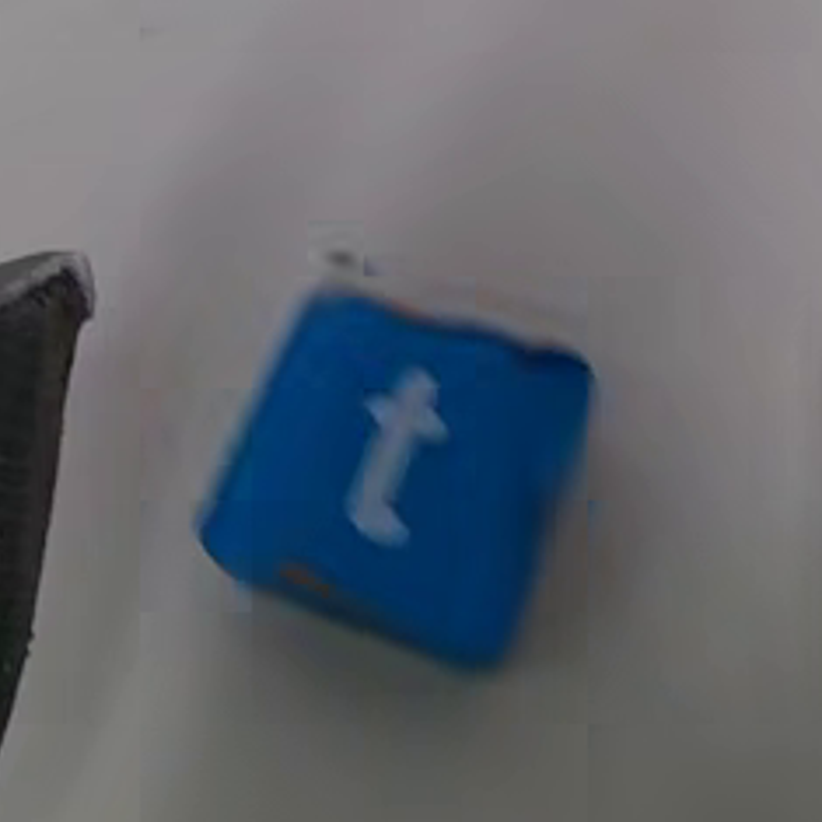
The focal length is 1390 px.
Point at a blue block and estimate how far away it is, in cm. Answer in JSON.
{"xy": [407, 449], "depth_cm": 11.8}
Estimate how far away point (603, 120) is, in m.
0.16
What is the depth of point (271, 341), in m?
0.14
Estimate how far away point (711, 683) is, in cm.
12.0
